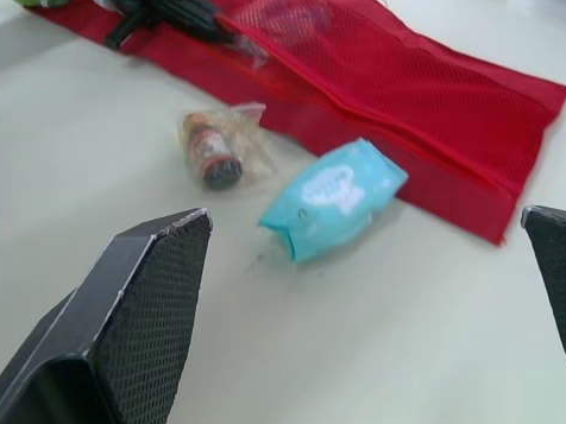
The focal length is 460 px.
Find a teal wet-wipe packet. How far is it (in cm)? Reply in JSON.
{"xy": [331, 203], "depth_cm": 27.5}
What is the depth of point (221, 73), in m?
0.37
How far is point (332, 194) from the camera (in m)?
0.28
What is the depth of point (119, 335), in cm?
6.2
